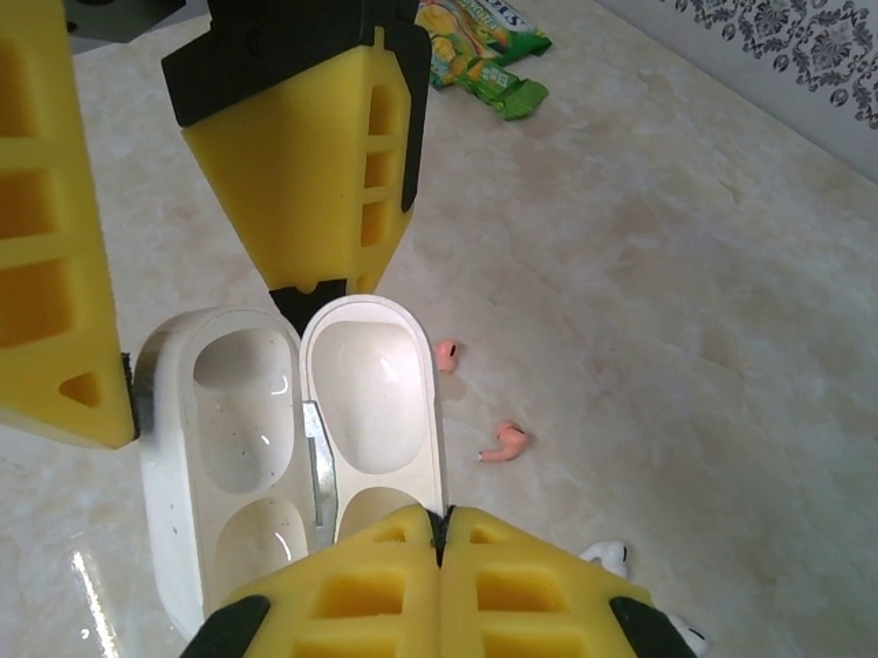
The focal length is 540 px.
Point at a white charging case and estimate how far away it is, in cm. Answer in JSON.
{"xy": [281, 444], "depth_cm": 9.4}
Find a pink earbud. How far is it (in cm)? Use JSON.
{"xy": [513, 439], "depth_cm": 32.8}
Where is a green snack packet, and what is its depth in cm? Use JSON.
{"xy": [511, 95], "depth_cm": 49.9}
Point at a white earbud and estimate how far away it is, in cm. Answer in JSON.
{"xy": [611, 554], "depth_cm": 29.5}
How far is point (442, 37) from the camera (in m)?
0.523
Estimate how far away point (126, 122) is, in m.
0.492
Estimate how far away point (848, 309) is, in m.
0.397
